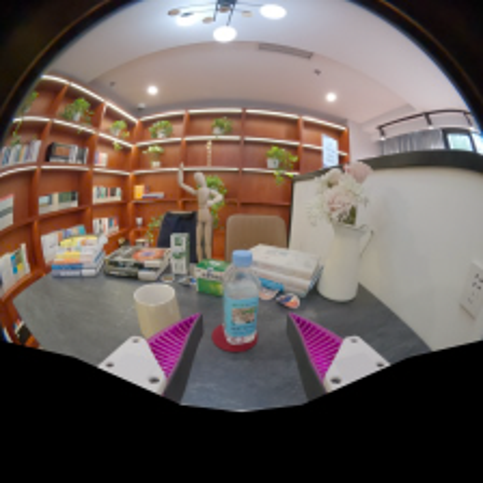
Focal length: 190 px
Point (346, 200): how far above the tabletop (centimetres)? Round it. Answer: Its height is 26 centimetres.
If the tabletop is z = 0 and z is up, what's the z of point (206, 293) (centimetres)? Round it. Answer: It's 0 centimetres up.
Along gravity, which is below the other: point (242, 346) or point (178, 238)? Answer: It's point (242, 346).
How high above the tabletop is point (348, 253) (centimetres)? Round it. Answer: Its height is 13 centimetres.
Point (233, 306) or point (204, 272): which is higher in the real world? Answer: It's point (233, 306).
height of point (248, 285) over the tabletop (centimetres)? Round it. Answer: It's 13 centimetres up.
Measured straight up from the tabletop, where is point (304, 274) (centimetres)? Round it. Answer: Its height is 6 centimetres.
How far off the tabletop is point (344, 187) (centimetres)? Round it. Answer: It's 30 centimetres up.
